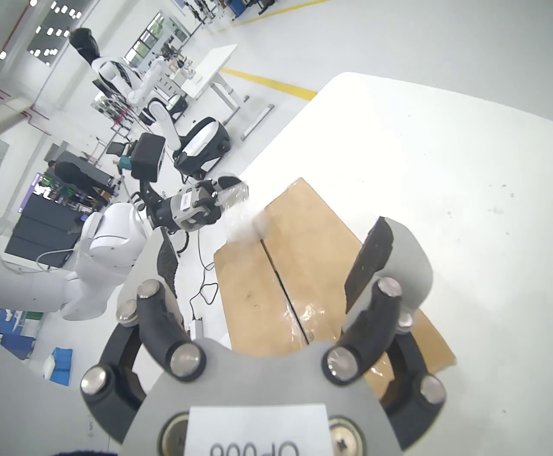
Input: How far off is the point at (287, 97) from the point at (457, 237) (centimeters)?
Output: About 215.8 cm.
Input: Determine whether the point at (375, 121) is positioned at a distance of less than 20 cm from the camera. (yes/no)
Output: No.
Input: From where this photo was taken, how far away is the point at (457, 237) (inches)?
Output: About 12.5 in.
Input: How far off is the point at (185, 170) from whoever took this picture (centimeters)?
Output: About 217.7 cm.
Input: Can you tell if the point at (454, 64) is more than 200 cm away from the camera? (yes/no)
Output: No.
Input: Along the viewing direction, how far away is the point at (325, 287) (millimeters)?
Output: About 255 mm.
